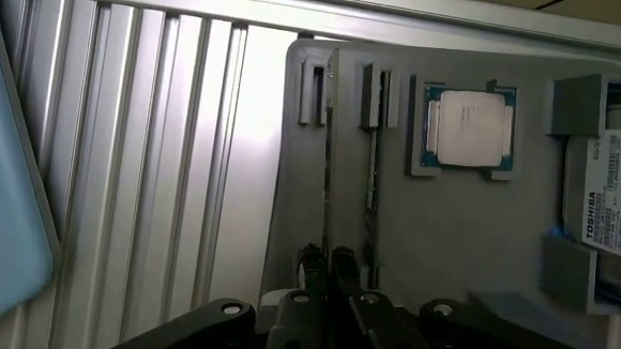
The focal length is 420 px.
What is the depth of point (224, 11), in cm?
24.7
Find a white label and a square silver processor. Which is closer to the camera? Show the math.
White label: at (608, 190), depth ≈ 21.2 cm
Square silver processor: at (468, 122), depth ≈ 23.6 cm
Compare the depths: 21.2 < 23.6
Answer: white label
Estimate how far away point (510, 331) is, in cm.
9.1
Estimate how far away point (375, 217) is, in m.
0.245
